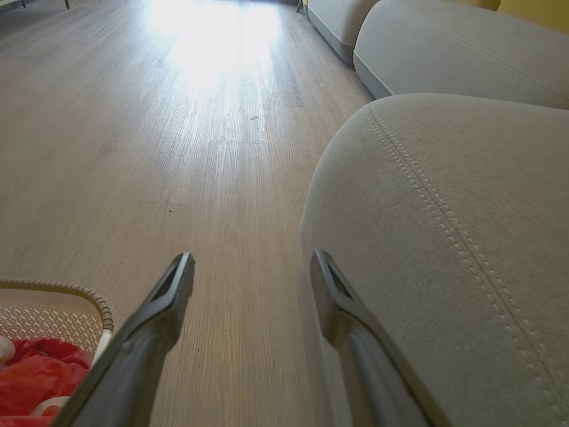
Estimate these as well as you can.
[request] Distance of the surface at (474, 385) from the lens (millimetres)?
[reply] 169 millimetres
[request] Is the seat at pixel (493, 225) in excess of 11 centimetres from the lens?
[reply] Yes
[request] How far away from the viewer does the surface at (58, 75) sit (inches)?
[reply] 42.7 inches
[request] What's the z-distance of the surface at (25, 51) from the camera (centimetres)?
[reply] 123.2 centimetres
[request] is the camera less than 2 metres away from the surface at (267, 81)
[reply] Yes
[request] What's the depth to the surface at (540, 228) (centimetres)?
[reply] 19.5 centimetres
